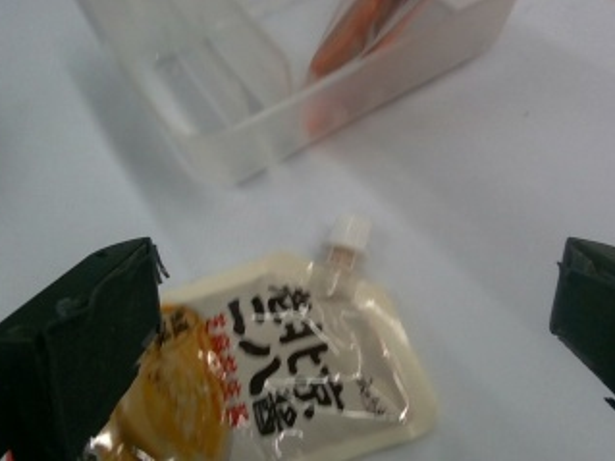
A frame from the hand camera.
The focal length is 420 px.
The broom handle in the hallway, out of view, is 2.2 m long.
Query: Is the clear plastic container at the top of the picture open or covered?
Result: Open
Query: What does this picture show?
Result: A shiny pouch with Chinese characters and a white spout lies on a white surface near a translucent plastic container, with dark gripper fingers at the left and right edges.
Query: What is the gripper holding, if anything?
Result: Nothing
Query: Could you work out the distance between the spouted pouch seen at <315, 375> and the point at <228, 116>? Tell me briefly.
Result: ~6.4 inches
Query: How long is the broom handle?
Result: The broom handle is 2.2 m long.
